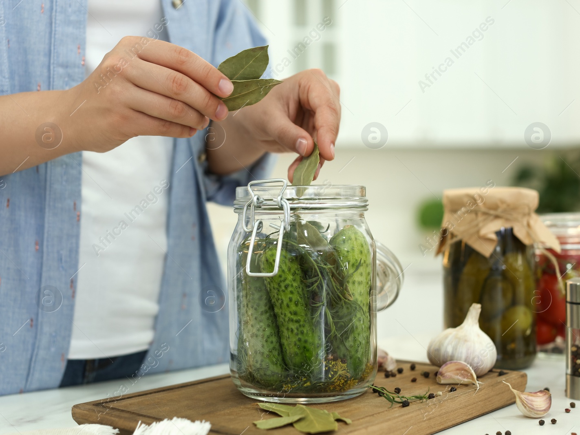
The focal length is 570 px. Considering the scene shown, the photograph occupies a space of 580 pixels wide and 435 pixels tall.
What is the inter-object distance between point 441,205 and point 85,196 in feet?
8.76

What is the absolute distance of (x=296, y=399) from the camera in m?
0.57

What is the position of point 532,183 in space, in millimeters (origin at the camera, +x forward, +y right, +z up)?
(3376, 1429, 199)

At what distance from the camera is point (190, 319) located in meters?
0.94

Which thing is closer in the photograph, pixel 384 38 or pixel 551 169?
pixel 384 38

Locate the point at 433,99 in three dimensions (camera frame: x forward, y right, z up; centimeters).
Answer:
(291, 73, 60)

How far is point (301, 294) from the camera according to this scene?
56 cm

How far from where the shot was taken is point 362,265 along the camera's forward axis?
1.92 feet

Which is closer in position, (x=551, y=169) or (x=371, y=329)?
(x=371, y=329)

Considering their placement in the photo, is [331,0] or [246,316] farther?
[331,0]

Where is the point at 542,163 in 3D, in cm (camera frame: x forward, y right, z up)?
(359, 158, 34)

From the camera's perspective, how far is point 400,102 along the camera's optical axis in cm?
279

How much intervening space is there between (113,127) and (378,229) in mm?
2676

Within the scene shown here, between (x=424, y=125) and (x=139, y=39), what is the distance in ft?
8.25

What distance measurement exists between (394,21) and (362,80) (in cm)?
33

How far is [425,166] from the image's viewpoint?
3292 millimetres

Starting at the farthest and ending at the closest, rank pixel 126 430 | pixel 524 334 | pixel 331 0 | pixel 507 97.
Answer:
pixel 507 97, pixel 331 0, pixel 524 334, pixel 126 430

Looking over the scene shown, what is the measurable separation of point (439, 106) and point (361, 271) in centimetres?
253

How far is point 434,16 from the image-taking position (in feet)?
9.27

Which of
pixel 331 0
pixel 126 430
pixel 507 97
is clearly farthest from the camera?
pixel 507 97

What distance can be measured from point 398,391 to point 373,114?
2.21 metres

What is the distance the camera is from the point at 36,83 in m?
0.79

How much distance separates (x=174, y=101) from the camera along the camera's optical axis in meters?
0.57
